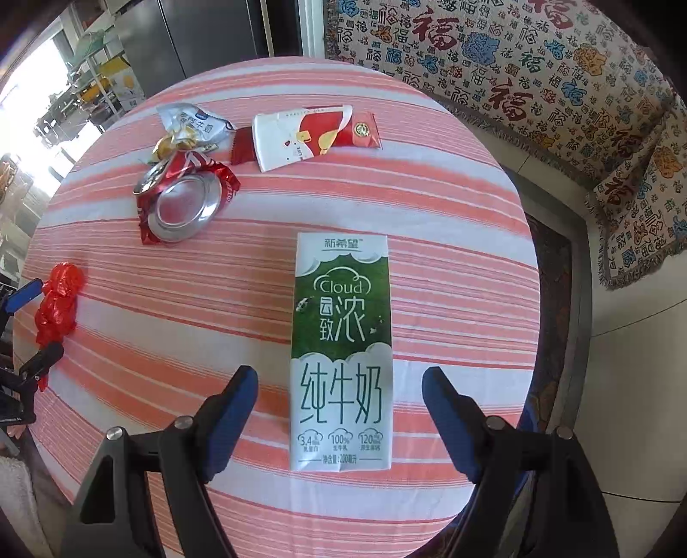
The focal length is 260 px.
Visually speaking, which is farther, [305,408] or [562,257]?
[562,257]

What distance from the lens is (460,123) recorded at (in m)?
0.216

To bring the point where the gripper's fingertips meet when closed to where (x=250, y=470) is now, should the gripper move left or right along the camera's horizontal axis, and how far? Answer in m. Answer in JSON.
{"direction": "left", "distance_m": 0.053}

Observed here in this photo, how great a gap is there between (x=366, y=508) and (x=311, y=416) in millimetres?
81

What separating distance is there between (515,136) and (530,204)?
0.274 m

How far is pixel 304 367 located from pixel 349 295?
3.7 cm

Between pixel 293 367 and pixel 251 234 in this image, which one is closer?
pixel 293 367

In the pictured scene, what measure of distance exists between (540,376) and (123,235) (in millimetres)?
851

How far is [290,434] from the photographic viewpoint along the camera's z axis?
0.097 meters

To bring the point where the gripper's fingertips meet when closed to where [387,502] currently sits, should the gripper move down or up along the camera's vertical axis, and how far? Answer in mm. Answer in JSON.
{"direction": "down", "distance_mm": 87}

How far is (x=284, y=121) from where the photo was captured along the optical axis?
160 mm

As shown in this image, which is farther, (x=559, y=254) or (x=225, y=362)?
(x=559, y=254)

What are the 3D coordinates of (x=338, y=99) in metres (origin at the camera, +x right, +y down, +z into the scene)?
(-0.003, -0.200, 0.219)

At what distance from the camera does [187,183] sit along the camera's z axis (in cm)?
15.0

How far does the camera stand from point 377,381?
0.343 ft

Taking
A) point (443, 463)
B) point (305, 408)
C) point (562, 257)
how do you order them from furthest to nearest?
point (562, 257), point (443, 463), point (305, 408)

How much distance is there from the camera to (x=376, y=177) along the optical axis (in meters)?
0.182

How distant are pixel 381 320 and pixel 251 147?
0.563ft

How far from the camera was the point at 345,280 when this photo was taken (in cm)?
11.9

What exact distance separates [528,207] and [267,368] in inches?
35.91

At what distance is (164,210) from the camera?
0.480 ft

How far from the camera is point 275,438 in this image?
12.6 cm

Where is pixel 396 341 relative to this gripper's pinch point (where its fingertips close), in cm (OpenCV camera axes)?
(3.0, -0.8, 1.5)

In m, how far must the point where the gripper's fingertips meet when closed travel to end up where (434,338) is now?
0.057

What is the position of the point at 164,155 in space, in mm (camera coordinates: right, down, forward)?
(-154, -119, 166)

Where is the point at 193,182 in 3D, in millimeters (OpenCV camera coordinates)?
(-104, -77, 151)

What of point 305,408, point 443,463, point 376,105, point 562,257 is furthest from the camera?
point 562,257
